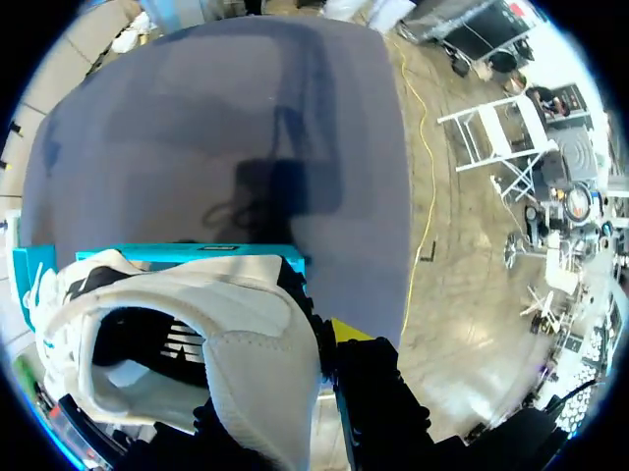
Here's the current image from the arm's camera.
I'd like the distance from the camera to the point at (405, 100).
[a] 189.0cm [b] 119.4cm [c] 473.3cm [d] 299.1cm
b
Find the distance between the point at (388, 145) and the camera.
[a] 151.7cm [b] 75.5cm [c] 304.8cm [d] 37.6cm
d
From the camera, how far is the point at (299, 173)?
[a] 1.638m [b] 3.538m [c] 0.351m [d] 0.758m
c
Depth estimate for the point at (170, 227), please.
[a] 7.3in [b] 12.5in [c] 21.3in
b
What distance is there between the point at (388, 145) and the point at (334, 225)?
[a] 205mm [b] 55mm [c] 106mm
a
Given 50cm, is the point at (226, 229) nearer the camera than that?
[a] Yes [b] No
a
